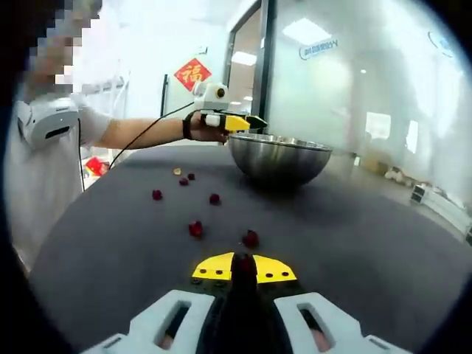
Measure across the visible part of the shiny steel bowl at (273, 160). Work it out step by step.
Physical span ≈ 15.0 cm
Edges: (232, 155), (323, 168)
Span in pixels = √((323 - 232)² + (168 - 155)²) = 92 px
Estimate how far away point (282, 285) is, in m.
0.065
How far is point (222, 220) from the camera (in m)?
0.171
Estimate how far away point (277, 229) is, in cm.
16.3
